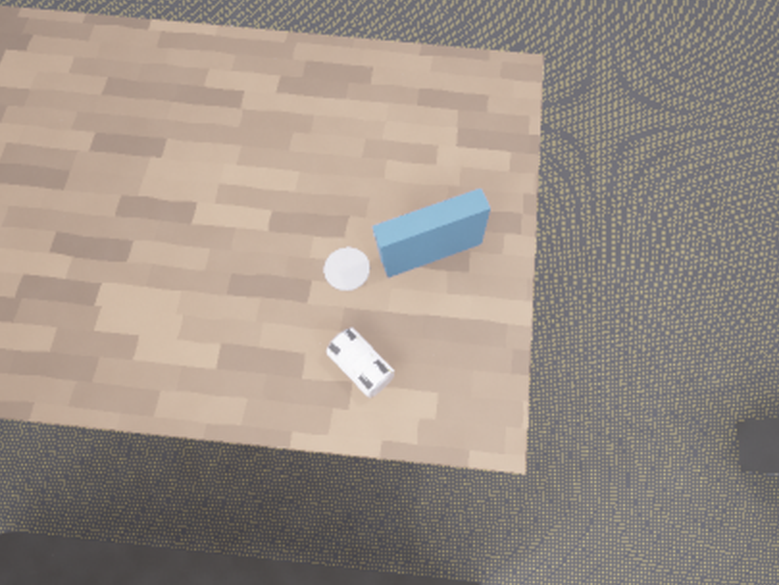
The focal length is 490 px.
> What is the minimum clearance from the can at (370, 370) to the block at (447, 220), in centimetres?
12.8
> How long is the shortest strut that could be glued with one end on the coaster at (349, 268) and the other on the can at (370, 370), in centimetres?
9.1
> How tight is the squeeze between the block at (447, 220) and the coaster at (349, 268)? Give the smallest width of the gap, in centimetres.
2.5
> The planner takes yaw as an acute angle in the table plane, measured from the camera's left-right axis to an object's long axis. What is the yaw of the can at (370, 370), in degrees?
47
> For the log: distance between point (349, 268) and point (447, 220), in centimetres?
25.2
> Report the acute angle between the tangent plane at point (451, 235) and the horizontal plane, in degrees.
90
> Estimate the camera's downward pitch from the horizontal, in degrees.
72
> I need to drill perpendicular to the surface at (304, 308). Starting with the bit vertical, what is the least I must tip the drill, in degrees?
0
